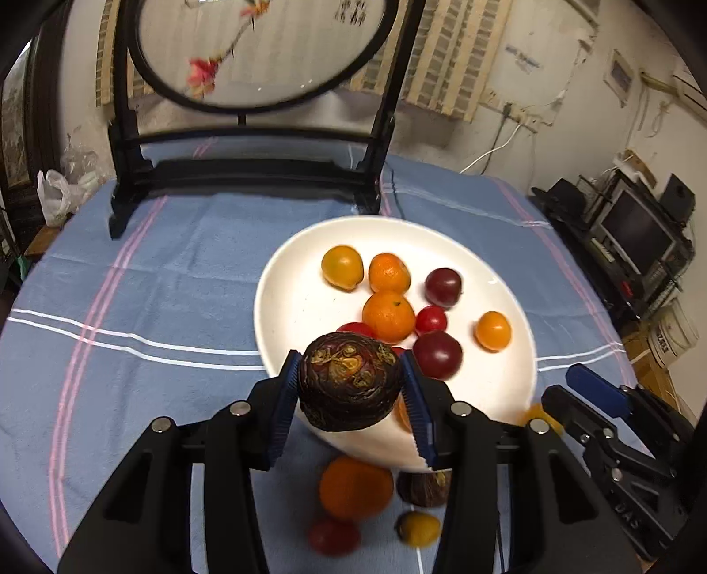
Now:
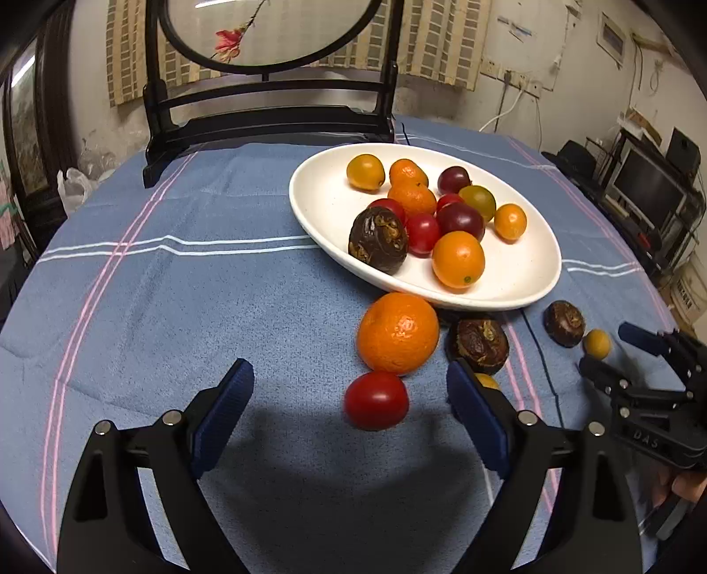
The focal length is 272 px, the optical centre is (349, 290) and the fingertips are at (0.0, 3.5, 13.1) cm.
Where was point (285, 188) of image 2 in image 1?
[255, 276]
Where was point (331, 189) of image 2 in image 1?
[303, 286]
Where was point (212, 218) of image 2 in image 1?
[177, 312]
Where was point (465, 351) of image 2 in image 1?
[416, 498]
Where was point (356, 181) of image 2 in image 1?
[331, 278]
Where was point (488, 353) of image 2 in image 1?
[436, 499]
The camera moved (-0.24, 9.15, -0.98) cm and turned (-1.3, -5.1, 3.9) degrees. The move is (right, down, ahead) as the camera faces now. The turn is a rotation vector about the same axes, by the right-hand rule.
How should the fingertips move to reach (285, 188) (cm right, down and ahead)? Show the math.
Same point in image 1: (255, 276)
Lens distortion: too large to triangulate
Depth by eye ≈ 27.4 cm
Right of the camera ≈ -6.9 cm
Down from the camera ≈ -11.1 cm
From the fingertips = (right, down, depth) − fingertips = (-6.9, -11.1, 27.4) − (0.0, 3.5, 13.1) = (-6.9, -14.6, 14.3) cm
Between the fingers? no
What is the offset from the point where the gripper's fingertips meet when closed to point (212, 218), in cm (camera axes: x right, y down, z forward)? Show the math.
Same point in image 1: (177, 312)
Lens distortion: too large to triangulate
Depth by eye ≈ 22.7 cm
Right of the camera ≈ -12.9 cm
Down from the camera ≈ -6.8 cm
From the fingertips = (right, down, depth) − fingertips = (-12.9, -6.8, 22.7) − (0.0, 3.5, 13.1) = (-12.9, -10.3, 9.6) cm
Between the fingers? no
